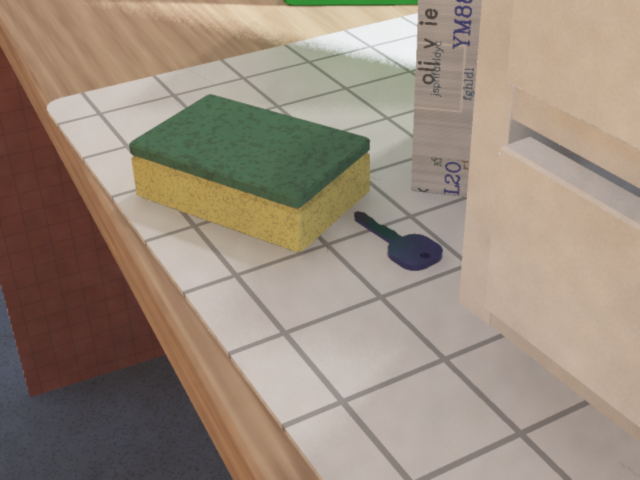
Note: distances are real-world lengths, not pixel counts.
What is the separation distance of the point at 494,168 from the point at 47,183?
1.147 m

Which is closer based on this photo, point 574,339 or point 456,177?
point 574,339

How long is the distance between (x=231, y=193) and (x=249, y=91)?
13.6 centimetres

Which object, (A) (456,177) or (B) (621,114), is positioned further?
(A) (456,177)

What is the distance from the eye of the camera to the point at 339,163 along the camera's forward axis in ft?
1.266

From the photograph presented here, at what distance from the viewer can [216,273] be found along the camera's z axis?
37.2 cm

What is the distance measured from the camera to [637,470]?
0.935ft

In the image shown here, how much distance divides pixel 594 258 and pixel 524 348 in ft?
0.231

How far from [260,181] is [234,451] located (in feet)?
0.369

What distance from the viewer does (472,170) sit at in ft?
1.053

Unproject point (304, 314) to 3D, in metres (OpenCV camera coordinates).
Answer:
(-0.006, 0.027, 0.349)

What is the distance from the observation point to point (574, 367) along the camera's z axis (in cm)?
29.0

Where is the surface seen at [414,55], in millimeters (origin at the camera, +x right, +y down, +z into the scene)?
(53, -103, 540)

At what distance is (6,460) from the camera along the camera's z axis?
56.34 inches

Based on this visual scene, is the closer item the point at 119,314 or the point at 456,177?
the point at 456,177

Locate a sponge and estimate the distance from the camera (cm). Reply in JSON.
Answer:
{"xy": [252, 170], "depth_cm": 38.2}

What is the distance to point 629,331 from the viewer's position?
0.264m

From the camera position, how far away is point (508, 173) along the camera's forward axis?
0.941ft
